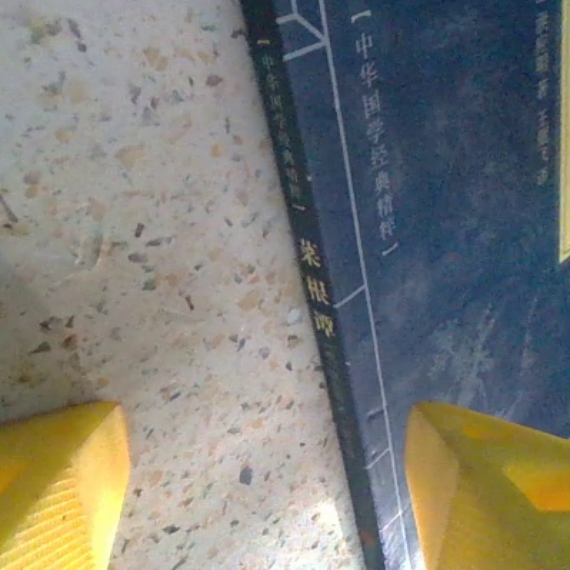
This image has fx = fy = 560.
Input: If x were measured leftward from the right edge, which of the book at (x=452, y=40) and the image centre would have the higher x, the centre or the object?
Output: the centre
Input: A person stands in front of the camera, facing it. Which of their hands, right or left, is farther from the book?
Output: right
